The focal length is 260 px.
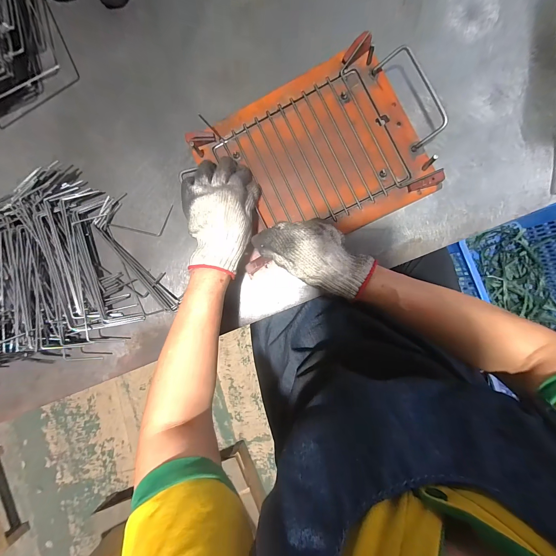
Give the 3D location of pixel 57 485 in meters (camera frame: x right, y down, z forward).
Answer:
(-1.049, 0.988, 1.222)

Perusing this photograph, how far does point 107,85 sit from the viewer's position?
459 mm

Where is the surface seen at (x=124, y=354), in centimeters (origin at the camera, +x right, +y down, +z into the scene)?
(-26.1, 13.1, 43.7)

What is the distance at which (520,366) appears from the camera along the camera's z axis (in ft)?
0.818

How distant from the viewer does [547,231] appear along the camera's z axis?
2.962 ft

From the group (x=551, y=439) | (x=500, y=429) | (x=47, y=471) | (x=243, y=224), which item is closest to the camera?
(x=551, y=439)

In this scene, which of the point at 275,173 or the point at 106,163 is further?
the point at 106,163

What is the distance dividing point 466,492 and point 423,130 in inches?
17.04

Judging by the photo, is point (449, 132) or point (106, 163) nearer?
point (449, 132)

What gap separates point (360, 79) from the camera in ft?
1.255

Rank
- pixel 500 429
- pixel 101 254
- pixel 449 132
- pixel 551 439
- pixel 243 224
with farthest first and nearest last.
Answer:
pixel 101 254 → pixel 449 132 → pixel 243 224 → pixel 500 429 → pixel 551 439

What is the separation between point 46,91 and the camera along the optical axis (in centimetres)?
48.4

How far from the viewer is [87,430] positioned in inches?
48.57

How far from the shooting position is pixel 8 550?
1193 millimetres

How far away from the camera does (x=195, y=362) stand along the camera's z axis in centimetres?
29.5

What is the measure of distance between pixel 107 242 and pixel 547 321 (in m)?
1.401

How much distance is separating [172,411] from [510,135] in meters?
0.569

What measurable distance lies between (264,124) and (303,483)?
45.3cm

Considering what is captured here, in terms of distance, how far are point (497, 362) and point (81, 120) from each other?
0.725 m

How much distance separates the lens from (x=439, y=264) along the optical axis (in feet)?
1.824

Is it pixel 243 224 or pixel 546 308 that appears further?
pixel 546 308

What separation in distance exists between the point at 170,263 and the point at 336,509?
1.251ft

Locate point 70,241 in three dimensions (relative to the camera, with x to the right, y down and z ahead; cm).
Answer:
(-34.4, -6.0, 42.7)
